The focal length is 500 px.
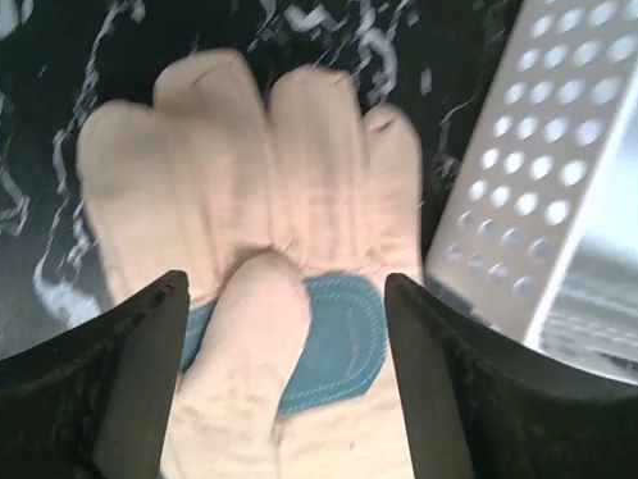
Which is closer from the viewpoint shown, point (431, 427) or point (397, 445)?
point (431, 427)

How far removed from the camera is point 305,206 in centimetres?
21.4

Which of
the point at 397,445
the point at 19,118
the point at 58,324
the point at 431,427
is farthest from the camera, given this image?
the point at 397,445

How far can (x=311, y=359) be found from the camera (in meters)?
0.234

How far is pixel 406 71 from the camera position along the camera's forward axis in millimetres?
223

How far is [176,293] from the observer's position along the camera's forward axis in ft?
0.419

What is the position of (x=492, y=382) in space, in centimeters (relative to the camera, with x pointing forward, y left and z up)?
(7.2, -2.4, -2.0)

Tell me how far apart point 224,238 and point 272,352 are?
5.5cm

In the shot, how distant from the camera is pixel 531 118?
0.674ft

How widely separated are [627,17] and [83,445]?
201 mm

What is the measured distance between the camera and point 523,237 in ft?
0.630

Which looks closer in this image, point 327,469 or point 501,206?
point 501,206

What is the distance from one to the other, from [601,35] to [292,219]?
133 mm

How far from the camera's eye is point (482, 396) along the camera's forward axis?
7.4 centimetres

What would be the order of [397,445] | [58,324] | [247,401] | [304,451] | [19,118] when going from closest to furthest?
1. [19,118]
2. [58,324]
3. [247,401]
4. [304,451]
5. [397,445]

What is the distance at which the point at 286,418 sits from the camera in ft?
0.771

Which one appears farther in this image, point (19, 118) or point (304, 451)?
point (304, 451)

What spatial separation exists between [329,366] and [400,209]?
3.17 inches

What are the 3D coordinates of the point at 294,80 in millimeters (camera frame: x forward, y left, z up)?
(197, 10, 63)

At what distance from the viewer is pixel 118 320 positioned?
0.101 metres

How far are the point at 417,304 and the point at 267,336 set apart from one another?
112mm

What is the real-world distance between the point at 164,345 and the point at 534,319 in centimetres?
12.5

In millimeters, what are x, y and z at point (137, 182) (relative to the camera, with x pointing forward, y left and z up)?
(180, 67, 21)
